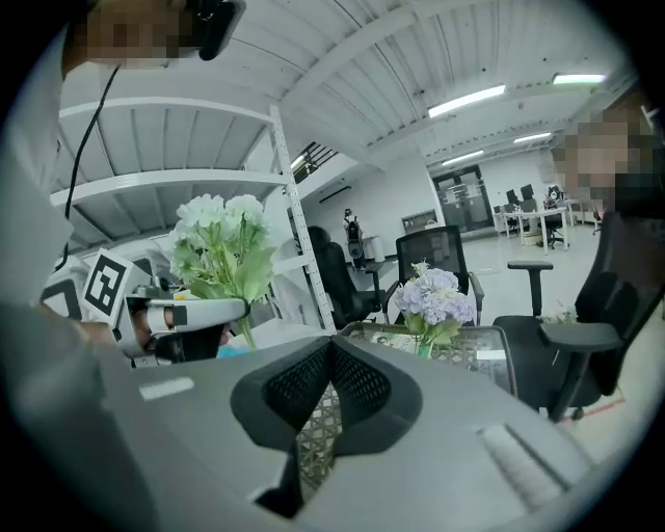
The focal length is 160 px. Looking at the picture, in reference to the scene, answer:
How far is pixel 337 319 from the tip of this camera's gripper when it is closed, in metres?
1.184

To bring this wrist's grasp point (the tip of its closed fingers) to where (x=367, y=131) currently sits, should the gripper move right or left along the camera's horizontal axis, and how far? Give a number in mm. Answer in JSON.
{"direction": "right", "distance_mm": 631}

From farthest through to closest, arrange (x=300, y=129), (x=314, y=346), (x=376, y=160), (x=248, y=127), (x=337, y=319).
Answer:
(x=376, y=160) > (x=300, y=129) > (x=337, y=319) > (x=248, y=127) > (x=314, y=346)

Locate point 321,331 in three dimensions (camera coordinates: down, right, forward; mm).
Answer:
(386, -61, 835)

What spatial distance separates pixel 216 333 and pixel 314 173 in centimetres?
442.8

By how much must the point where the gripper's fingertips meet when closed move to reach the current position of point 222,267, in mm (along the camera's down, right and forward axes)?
(-48, -125, 60)

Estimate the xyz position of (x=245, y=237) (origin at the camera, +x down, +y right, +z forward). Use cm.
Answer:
(-3.3, -11.0, 18.3)

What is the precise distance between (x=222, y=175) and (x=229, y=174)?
0.092 feet

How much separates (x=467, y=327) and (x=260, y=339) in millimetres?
1058

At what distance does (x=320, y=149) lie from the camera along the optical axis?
3.580 m

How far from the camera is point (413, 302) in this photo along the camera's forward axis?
9.59 inches

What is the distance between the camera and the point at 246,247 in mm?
187

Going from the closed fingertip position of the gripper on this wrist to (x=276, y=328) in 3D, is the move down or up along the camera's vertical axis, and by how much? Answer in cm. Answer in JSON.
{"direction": "down", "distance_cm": 40.4}

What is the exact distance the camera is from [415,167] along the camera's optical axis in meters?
3.191

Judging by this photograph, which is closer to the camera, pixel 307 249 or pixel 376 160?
pixel 307 249

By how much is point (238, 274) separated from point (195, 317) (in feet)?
0.225

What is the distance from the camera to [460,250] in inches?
34.99

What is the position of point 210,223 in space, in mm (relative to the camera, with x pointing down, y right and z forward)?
(-46, -143, 154)

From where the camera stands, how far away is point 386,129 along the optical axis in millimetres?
2291

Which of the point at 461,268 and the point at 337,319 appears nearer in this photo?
the point at 461,268

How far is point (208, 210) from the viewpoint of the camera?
152mm

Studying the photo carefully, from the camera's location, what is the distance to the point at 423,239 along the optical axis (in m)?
1.068

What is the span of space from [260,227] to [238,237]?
0.100 feet

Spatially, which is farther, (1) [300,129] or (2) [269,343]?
(1) [300,129]

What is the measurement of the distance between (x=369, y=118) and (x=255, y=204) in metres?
2.962

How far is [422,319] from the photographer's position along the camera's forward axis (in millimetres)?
232

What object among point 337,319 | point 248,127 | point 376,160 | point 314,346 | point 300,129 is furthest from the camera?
point 376,160
